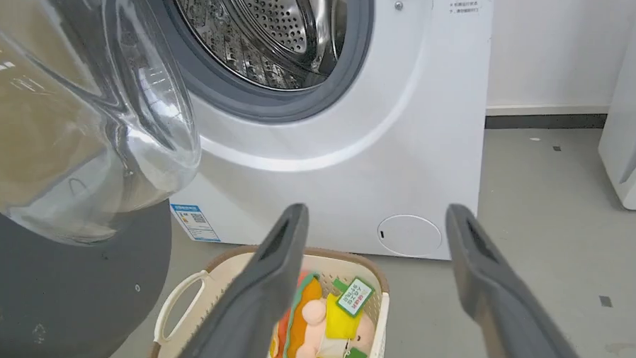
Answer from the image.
Tell me the depth offset from the surface at (222, 258) to the surface at (511, 66). Give it in cm. -> 25.3cm
What's the distance to the surface at (452, 337) from the camera position (cm)? -> 53.4cm
Depth estimate for the toys @ (326, 335), please. Give it in cm. -> 49.0cm
